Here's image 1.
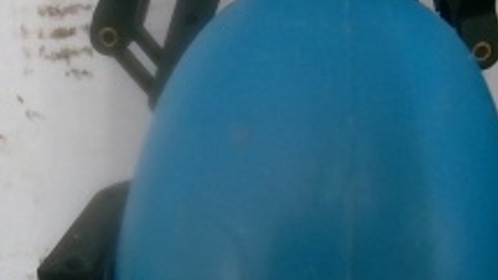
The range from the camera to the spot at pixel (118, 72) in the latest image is 271 mm.
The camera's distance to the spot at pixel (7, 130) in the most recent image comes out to 282 mm.
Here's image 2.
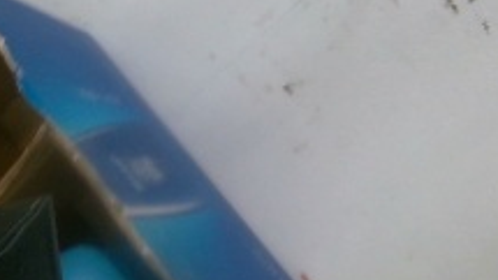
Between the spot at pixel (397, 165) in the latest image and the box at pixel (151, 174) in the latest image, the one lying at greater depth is the spot at pixel (397, 165) in the latest image.
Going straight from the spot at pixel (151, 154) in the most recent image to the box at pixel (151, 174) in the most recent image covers 28 mm.
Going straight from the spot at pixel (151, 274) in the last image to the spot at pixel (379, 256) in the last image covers 183 mm.
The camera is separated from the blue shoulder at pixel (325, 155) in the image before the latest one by 70 mm.
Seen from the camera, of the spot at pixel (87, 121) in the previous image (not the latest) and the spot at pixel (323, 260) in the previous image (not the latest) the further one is the spot at pixel (87, 121) in the previous image (not the latest).
